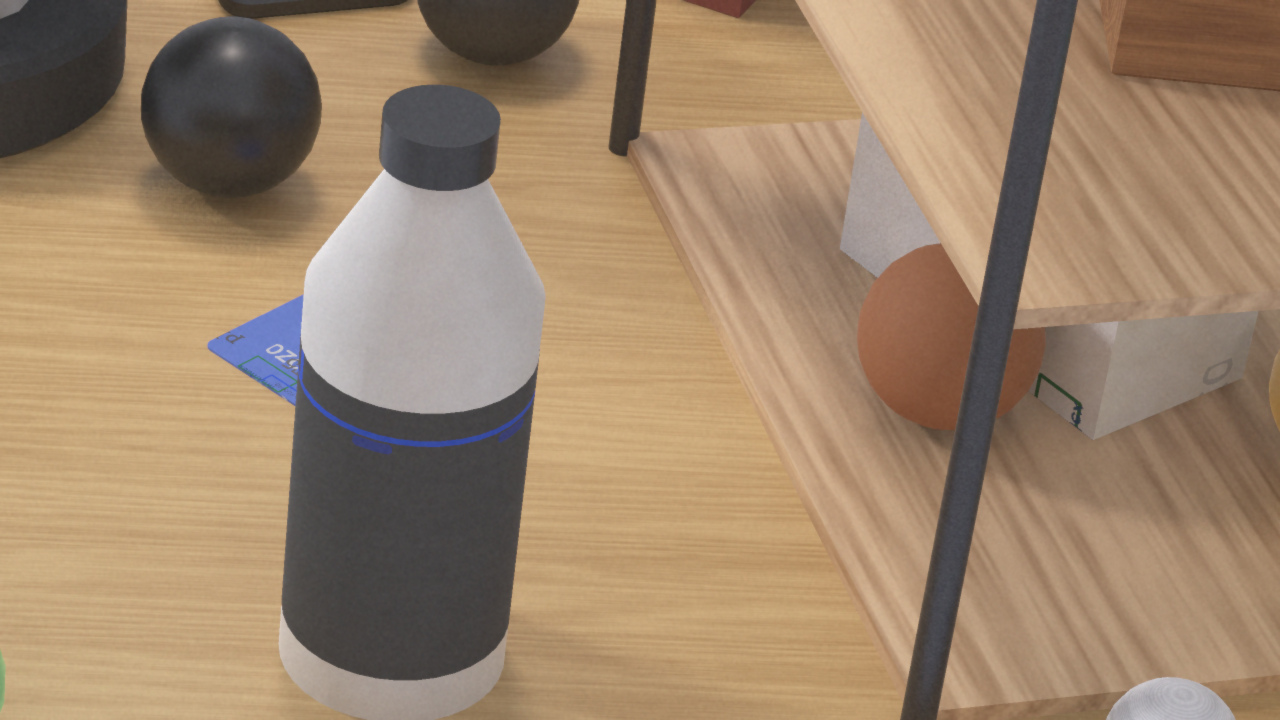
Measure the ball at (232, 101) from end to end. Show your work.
Physical size ≈ 5.7 cm
Opposite edges: (202, 192), (259, 21)
Size in pixels = √((259 − 202)² + (192 − 21)²) = 180 px
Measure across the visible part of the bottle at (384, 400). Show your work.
Physical size ≈ 6.2 cm
Opposite edges: (296, 393), (532, 412)
Size in pixels = √((532 − 296)² + (412 − 393)²) = 237 px
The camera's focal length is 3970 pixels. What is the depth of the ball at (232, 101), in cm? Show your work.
Distance = focal length × physical size / size in pixels = 3970 × 5.7 / 180 = 125.7 cm
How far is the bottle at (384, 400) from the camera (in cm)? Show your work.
Distance = focal length × physical size / size in pixels = 3970 × 6.2 / 237 = 103.9 cm
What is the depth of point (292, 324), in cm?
122.4
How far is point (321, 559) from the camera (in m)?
1.055
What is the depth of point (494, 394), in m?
1.023
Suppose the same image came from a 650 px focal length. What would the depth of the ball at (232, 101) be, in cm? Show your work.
Distance = focal length × physical size / size in pixels = 650 × 5.7 / 180 = 20.6 cm
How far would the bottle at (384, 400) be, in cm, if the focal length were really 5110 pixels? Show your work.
Distance = focal length × physical size / size in pixels = 5110 × 6.2 / 237 = 133.7 cm
